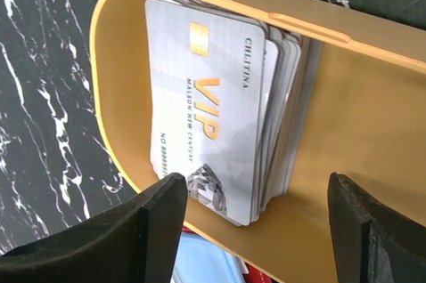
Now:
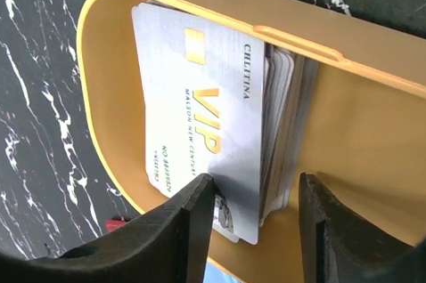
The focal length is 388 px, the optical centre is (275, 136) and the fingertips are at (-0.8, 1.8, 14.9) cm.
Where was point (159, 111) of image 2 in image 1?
[163, 101]
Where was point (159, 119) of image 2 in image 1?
[163, 109]
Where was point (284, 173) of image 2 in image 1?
[284, 161]
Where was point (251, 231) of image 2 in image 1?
[245, 214]
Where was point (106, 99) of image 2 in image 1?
[115, 90]
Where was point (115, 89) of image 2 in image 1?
[124, 81]
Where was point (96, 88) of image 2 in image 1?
[106, 80]
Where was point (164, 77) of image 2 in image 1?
[169, 69]
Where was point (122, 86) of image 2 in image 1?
[130, 78]
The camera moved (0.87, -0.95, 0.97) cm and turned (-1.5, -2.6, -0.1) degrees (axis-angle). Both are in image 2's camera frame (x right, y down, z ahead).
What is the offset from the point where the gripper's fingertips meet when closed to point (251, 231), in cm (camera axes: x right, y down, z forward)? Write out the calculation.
In image 1: (245, 214)
Lens distortion: small
With the camera's turn undone = (245, 214) rotated by (1.5, 2.6, 0.1) degrees = (263, 203)
Disparity in y = 203 - 231 = -28 px
Pixels from centre = 203 - 136 = 67 px
Depth = (focal length * move down - pixels from centre * move ahead) / disparity = (388 * (-0.95) - 67 * 0.97) / (-28) = (-368.6 - 64.99) / (-28) = -433.59 / (-28) = 15.5 cm
Right of the camera = (x - centre x) * depth / focal length = (251 - 275) * 15.5 / 388 = -1.0 cm
Down from the camera = (y - centre y) * depth / focal length = (231 - 136) * 15.5 / 388 = 3.8 cm
Offset = (right, down, depth) - fingertips = (-1.0, 3.8, 15.5) - (-0.8, 1.8, 14.9) = (-0.2, 2.0, 0.6) cm
If I closed now, would that point be between the fingertips? maybe
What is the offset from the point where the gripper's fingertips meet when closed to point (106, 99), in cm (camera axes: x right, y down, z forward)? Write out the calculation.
In image 1: (115, 90)
Lens distortion: small
With the camera's turn undone = (115, 90) rotated by (1.5, 2.6, 0.1) degrees = (135, 80)
Disparity in x = 135 - 106 = 29 px
Pixels from centre = 135 - 275 = -140 px
Depth = (focal length * move right - pixels from centre * move ahead) / disparity = (388 * 0.87 - (-140) * 0.97) / 29 = (337.56 - (-135.8)) / 29 = 473.36 / 29 = 16.3 cm
Right of the camera = (x - centre x) * depth / focal length = (106 - 275) * 16.3 / 388 = -7.1 cm
Down from the camera = (y - centre y) * depth / focal length = (99 - 136) * 16.3 / 388 = -1.6 cm
Offset = (right, down, depth) - fingertips = (-7.1, -1.6, 16.3) - (-0.8, 1.8, 14.9) = (-6.3, -3.4, 1.4) cm
If I closed now, would that point be between the fingertips? no
